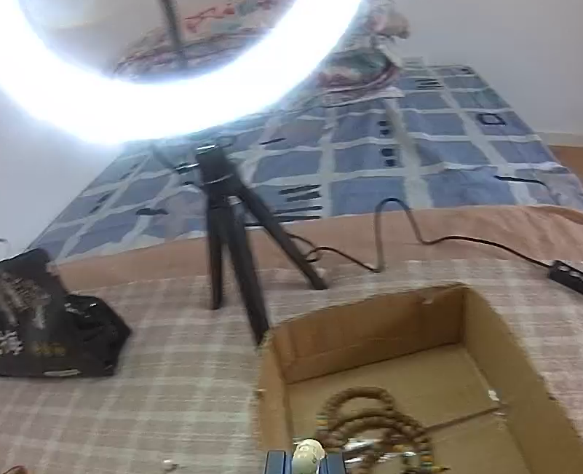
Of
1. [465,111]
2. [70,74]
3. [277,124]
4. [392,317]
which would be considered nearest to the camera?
[70,74]

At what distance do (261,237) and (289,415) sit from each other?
282 millimetres

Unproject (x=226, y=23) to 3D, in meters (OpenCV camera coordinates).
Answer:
(-0.151, -0.521, 0.983)

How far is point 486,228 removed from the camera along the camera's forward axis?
488 mm

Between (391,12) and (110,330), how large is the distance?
932 mm

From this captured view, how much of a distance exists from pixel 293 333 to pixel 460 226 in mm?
275

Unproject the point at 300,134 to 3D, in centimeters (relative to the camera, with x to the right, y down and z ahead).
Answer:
(1.9, -22.0, 93.8)

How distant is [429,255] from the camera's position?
0.46 meters

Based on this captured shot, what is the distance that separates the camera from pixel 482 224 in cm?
49.5

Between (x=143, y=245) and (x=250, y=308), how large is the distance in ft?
1.13

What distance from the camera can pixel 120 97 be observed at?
28.3 centimetres

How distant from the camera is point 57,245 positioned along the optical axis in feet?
2.49

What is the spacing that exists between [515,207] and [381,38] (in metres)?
0.63

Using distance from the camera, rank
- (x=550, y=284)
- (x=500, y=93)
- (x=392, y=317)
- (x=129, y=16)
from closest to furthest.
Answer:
(x=392, y=317) → (x=550, y=284) → (x=129, y=16) → (x=500, y=93)

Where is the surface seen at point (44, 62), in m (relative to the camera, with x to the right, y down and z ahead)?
(-0.165, -0.130, 0.258)

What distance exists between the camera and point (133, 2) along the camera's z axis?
1.28 meters

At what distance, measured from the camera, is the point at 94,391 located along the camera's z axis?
1.287ft

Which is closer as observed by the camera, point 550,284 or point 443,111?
point 550,284

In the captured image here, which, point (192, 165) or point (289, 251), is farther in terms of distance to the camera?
point (289, 251)

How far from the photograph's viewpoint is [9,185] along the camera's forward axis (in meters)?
0.79

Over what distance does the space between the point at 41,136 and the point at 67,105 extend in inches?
29.19

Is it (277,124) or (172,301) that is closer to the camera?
(172,301)

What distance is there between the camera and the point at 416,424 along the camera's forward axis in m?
0.28
